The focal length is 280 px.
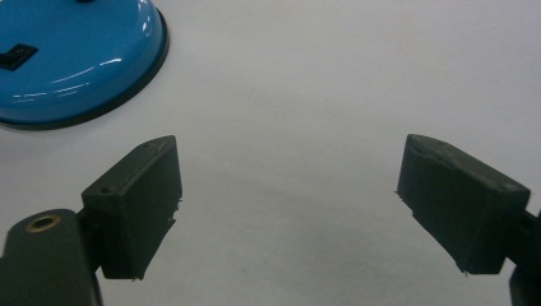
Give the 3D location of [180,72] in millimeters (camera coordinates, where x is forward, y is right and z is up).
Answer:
(198, -64, 58)

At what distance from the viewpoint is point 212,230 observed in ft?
0.455

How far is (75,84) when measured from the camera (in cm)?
16.7

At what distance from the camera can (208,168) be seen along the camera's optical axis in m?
0.157

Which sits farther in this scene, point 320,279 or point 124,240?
point 320,279

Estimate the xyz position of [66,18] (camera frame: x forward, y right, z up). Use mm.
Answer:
(194, -143, 95)

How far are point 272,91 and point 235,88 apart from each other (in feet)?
0.083

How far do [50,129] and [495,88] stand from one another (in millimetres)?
290

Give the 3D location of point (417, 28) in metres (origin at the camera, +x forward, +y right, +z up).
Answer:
(0.216, 0.116, 0.097)

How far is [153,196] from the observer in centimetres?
7.8

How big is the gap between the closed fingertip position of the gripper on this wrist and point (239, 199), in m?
0.046

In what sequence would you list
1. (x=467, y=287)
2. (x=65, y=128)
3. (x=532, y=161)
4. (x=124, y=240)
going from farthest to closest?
(x=65, y=128)
(x=532, y=161)
(x=467, y=287)
(x=124, y=240)

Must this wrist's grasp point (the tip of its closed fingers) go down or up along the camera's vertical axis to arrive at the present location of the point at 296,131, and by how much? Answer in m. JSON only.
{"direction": "up", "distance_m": 0.019}

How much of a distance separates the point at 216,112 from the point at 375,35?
0.451 ft

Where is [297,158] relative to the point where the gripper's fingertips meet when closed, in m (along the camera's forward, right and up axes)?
(0.046, 0.007, 0.003)

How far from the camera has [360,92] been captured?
7.21 inches

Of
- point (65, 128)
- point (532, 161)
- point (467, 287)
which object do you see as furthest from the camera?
point (65, 128)

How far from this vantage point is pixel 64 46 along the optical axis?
0.589ft

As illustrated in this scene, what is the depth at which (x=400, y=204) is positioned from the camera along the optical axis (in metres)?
0.143

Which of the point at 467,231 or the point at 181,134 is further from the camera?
the point at 181,134

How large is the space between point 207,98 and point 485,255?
0.530ft

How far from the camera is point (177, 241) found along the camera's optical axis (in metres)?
0.136

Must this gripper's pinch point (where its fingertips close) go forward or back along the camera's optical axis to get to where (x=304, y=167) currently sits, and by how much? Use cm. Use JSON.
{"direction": "forward", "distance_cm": 4.3}

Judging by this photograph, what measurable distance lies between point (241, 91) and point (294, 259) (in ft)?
0.366

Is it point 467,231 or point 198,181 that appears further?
point 198,181

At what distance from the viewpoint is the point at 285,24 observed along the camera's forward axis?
0.222 m
